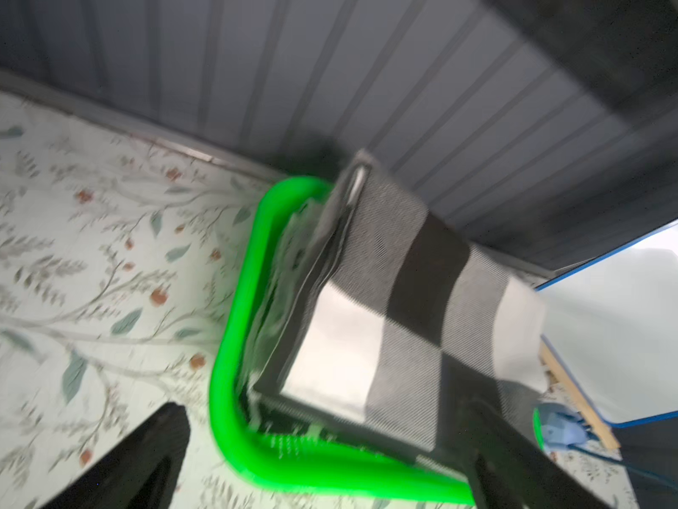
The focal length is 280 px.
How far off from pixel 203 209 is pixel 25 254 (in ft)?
0.534

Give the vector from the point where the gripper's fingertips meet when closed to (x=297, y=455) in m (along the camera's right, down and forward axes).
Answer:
(-0.026, 0.095, 0.124)

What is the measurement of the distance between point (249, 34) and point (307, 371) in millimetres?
310

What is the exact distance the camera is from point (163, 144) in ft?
1.129

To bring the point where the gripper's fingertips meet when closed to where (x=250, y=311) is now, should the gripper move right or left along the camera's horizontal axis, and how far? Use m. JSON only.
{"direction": "left", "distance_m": 0.069}

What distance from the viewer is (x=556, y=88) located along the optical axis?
34.6cm

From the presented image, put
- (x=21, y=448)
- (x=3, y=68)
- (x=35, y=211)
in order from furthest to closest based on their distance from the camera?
(x=3, y=68) > (x=35, y=211) > (x=21, y=448)

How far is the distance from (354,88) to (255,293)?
25.0 cm

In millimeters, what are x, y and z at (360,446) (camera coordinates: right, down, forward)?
(18, 158, 253)

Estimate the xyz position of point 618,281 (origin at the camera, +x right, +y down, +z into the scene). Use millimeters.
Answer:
(359, 33, 397)

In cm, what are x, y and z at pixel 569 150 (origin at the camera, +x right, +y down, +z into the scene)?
(32.1, -13.7, 42.6)

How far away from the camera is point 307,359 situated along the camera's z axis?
22.7cm

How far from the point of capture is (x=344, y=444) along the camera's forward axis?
0.255 metres

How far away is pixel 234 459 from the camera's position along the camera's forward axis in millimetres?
189

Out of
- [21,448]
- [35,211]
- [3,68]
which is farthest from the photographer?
[3,68]

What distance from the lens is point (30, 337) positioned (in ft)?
0.730

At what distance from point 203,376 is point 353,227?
20.3 cm

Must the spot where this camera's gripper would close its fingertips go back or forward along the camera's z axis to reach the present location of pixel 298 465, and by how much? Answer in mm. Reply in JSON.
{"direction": "forward", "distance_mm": 114}

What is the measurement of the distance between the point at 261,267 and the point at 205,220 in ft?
0.425

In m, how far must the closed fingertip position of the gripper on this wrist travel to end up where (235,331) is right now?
0.143

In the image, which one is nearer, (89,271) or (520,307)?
(89,271)

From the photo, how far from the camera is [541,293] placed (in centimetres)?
43.4

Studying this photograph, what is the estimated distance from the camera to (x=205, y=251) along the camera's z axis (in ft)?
1.055

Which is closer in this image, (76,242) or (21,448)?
(21,448)

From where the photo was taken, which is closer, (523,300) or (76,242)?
(76,242)

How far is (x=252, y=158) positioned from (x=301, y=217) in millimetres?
188

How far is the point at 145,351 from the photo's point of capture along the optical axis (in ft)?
0.850
